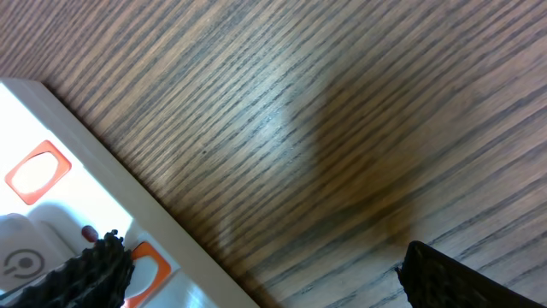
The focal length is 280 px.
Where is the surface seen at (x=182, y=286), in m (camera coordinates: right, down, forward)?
(-0.033, 0.050, 0.102)

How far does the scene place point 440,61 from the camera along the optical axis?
0.307ft

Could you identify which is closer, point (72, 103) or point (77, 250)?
point (77, 250)

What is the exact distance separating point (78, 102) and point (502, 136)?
169mm

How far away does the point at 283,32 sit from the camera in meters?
0.102

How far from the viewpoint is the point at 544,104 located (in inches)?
3.53

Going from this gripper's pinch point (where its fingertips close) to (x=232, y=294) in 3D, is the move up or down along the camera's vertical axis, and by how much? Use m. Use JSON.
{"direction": "down", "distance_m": 0.023}

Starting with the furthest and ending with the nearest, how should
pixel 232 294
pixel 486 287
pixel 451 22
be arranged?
pixel 232 294
pixel 451 22
pixel 486 287

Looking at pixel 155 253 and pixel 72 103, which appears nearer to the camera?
pixel 155 253

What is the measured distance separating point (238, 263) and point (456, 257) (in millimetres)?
85

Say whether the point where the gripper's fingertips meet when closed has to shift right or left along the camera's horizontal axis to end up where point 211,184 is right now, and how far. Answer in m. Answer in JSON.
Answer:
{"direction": "left", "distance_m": 0.025}

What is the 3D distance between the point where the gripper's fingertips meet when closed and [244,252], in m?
0.027

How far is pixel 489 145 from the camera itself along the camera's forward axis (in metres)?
0.094

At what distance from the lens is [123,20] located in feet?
0.371

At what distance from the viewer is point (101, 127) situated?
123 millimetres

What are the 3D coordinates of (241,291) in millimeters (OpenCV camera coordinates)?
(-13, 59, 118)

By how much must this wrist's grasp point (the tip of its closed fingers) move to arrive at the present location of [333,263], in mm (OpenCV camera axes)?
(25, 10, 17)

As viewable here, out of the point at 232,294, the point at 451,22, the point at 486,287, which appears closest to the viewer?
the point at 486,287

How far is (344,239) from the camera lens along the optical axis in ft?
0.358

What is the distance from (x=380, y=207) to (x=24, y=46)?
17.0 cm

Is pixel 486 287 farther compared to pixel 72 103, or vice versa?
pixel 72 103

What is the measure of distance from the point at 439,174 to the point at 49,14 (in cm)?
17.3

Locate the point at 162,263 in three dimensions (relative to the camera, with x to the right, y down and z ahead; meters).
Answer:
(-0.040, 0.042, 0.103)

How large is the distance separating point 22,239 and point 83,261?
0.099 ft

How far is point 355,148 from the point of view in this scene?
0.339 ft

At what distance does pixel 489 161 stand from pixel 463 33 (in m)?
0.044

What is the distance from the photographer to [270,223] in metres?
0.114
